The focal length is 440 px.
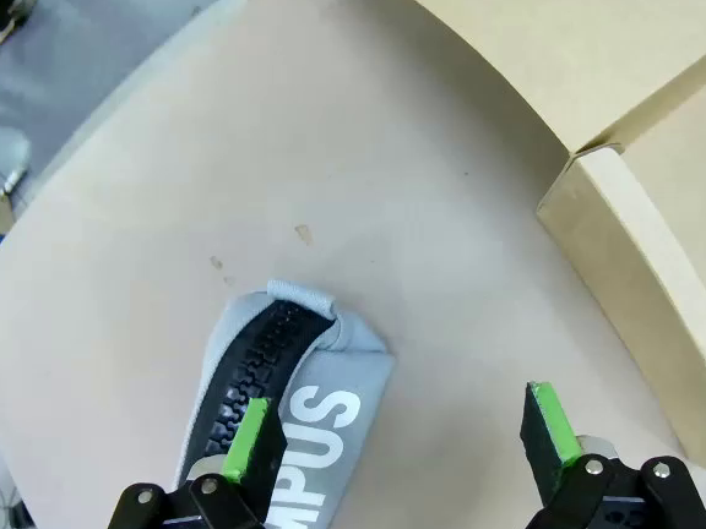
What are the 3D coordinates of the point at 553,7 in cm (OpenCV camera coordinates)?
(9.0, -11.7, 16.3)

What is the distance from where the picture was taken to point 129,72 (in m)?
1.414

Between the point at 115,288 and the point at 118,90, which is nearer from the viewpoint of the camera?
the point at 115,288

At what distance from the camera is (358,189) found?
257mm

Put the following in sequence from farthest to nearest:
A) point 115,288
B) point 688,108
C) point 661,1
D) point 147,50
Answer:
point 147,50
point 115,288
point 688,108
point 661,1

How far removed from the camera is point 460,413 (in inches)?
8.92

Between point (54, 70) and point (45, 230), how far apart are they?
4.792 feet

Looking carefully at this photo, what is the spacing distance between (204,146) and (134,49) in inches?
58.27

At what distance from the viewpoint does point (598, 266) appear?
0.188m

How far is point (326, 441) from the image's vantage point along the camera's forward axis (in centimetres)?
20.9

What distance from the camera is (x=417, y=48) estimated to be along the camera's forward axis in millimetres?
263

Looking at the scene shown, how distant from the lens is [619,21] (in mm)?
154

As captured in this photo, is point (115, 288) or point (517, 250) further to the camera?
point (115, 288)

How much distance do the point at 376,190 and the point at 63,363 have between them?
271 millimetres

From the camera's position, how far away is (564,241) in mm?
214

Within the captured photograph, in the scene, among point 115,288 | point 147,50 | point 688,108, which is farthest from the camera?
point 147,50

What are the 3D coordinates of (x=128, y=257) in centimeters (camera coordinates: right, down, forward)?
(-15.9, -0.5, 28.7)

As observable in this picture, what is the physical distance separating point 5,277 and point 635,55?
485 mm

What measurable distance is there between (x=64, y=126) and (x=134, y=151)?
5.323ft

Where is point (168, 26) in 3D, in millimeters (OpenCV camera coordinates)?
(-675, -864, 1354)

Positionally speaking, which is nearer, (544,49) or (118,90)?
(544,49)

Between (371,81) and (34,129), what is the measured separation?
5.863 feet

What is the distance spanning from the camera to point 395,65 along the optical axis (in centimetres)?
26.4
